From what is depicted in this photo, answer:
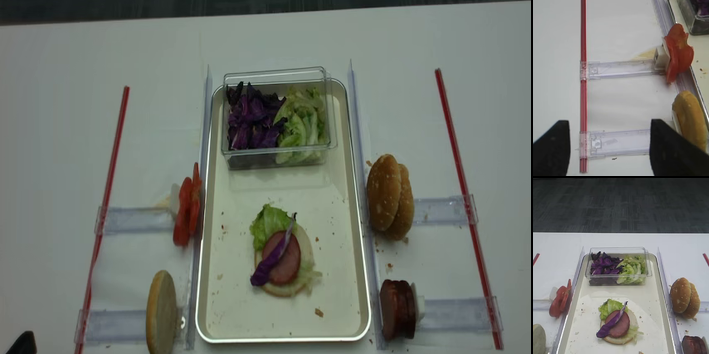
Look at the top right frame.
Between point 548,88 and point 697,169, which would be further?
point 548,88

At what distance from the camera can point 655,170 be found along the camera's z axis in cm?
11.1

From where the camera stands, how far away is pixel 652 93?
15.00 inches

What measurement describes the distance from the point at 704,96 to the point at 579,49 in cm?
24.2

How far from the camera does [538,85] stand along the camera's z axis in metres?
0.388

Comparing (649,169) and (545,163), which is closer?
(545,163)

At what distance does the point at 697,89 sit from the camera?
0.361 meters

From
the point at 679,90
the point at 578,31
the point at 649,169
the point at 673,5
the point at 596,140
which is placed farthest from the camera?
the point at 673,5

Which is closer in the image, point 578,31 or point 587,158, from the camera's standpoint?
point 587,158

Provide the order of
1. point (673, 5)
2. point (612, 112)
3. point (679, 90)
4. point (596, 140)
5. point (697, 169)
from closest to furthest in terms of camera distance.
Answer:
point (697, 169) < point (596, 140) < point (612, 112) < point (679, 90) < point (673, 5)

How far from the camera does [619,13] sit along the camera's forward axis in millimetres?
490

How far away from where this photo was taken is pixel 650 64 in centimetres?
41.4

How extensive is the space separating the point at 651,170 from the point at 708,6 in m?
0.335

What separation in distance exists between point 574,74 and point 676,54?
180mm

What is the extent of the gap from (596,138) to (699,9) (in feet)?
1.047

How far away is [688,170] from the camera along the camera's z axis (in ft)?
0.236

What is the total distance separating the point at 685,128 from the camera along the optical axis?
0.924ft

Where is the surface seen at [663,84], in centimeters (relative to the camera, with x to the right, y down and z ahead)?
(7.3, -0.6, 39.1)

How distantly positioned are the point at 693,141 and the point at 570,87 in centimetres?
22.0

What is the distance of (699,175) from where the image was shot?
6.8 cm

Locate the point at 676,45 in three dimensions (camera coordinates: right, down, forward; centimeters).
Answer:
(9.4, -7.3, 38.6)

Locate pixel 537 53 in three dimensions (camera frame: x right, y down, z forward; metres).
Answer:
(-0.162, -0.068, 0.427)

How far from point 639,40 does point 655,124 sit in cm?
35.4
